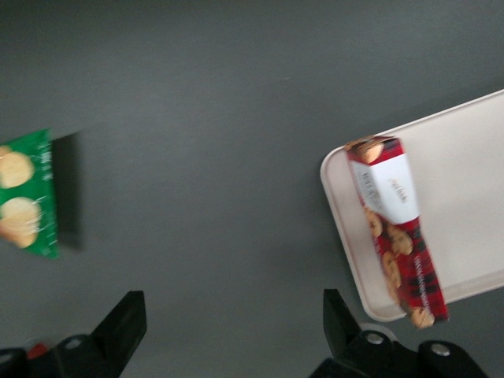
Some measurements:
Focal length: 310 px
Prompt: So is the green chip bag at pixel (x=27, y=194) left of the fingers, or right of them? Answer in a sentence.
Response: Compared with the jaws, the green chip bag at pixel (x=27, y=194) is off to the left.

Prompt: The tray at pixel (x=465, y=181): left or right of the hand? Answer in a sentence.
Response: The tray at pixel (x=465, y=181) is positioned to the gripper's right.

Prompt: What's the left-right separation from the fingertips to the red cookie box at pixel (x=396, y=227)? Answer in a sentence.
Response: Seen from the wrist camera, the red cookie box at pixel (x=396, y=227) is offset from the fingertips by 17.0 cm right.

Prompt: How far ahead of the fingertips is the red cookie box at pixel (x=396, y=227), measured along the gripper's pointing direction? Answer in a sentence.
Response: Along the tool axis, the red cookie box at pixel (x=396, y=227) sits beyond the tool tip by 17.3 cm.

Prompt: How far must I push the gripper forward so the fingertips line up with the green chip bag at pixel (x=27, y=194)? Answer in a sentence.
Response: The along-axis distance from the fingertips to the green chip bag at pixel (x=27, y=194) works out to 22.9 cm.

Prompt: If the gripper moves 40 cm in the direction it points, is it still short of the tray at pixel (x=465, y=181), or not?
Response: No

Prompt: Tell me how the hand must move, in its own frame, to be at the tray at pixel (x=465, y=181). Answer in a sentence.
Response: It's 29.3 cm right, 2.7 cm up and 24.6 cm forward in the gripper's frame.

